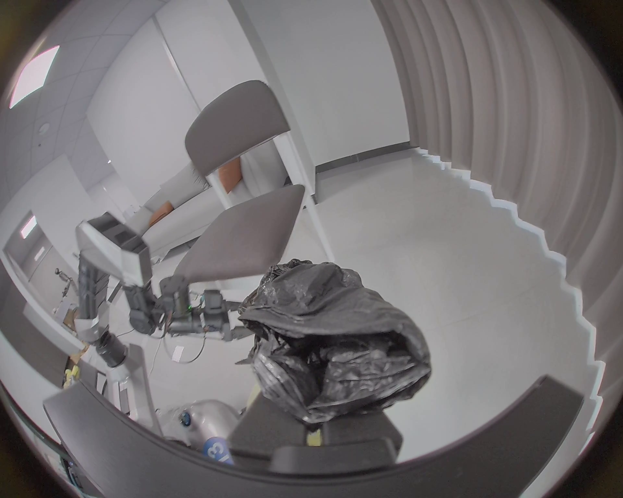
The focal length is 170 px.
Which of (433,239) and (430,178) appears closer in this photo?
(433,239)

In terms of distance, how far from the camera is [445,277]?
52.6 cm

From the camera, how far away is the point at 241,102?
42.9cm

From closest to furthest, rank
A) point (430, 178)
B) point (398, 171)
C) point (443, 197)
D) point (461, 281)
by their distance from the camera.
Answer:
point (461, 281) < point (443, 197) < point (430, 178) < point (398, 171)

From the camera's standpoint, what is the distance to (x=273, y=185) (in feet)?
4.163

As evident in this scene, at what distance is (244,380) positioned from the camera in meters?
0.540

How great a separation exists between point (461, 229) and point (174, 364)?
5.532 ft

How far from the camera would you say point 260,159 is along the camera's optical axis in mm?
1099

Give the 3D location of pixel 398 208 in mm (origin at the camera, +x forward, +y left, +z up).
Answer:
(879, -497, 234)

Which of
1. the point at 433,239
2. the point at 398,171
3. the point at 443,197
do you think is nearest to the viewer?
the point at 433,239

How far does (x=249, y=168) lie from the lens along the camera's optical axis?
44.43 inches

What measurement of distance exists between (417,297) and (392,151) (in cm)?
163.0

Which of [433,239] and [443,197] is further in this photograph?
[443,197]

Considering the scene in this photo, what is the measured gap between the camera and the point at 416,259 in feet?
2.076

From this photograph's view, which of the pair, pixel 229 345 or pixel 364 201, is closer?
pixel 229 345

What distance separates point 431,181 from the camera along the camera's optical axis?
3.051 feet

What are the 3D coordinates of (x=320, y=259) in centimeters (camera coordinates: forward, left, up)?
(86.8, -4.9, -4.9)

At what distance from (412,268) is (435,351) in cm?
32.3

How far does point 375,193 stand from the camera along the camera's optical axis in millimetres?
1074

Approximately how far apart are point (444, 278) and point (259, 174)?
1.295m

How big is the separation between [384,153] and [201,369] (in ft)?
7.397

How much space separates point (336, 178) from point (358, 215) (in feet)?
2.302

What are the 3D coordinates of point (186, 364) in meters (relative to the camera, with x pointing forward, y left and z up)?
(0.664, 0.672, -0.618)
